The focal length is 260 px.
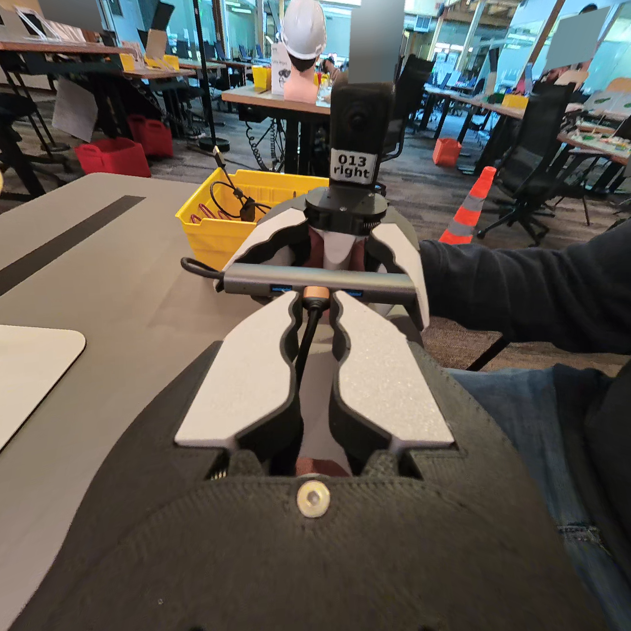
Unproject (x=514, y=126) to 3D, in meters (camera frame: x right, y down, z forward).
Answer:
(2.403, -2.288, 3.197)

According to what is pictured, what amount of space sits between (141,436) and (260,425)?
2.8cm

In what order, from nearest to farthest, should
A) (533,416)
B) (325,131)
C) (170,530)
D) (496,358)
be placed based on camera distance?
(170,530) < (533,416) < (496,358) < (325,131)

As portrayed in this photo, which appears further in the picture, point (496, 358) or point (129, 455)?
point (496, 358)

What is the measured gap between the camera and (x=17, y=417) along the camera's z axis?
0.244 metres

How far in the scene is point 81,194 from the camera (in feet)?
1.921

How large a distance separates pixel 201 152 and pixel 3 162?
69.90 inches

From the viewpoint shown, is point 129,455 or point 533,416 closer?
point 129,455

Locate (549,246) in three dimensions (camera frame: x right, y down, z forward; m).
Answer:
(2.022, -0.594, 2.282)

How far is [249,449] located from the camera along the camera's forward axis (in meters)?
0.065

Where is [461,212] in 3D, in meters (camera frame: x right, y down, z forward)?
(0.682, -0.481, 1.237)

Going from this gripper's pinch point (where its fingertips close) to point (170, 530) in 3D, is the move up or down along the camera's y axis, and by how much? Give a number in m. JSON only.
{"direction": "down", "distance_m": 0.047}

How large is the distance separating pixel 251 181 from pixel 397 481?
0.553 m

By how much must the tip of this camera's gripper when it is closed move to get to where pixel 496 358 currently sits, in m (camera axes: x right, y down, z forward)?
(0.896, 0.221, 1.171)

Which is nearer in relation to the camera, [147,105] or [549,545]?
[549,545]

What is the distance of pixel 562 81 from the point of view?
2.128 metres

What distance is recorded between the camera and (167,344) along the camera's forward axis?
32.3 centimetres

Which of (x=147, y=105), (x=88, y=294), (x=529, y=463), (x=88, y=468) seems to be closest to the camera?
(x=88, y=468)

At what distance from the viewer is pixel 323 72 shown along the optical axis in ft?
6.495

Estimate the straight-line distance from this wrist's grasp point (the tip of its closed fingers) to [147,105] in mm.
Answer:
3818

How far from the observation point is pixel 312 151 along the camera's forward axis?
103.85 inches

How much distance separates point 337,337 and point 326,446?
19.6 cm

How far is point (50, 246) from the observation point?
440 millimetres

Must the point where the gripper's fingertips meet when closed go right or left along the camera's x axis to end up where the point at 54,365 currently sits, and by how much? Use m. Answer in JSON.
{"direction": "left", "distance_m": 0.281}

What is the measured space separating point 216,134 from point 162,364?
4726 mm

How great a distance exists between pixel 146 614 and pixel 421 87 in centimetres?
280.3

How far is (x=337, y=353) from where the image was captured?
0.342ft
